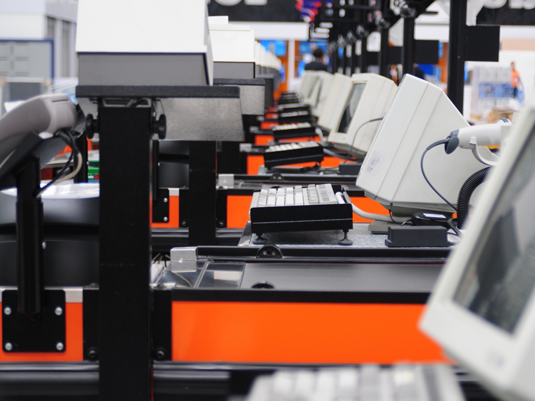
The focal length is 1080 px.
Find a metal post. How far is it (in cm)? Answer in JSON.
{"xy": [29, 239], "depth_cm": 178.2}
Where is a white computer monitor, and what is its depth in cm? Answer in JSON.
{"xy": [408, 147], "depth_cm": 226.1}
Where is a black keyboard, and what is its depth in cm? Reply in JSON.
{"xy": [301, 210], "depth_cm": 209.2}
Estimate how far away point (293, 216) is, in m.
2.094
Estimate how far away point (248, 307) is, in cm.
181.5
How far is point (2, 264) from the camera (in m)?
1.891
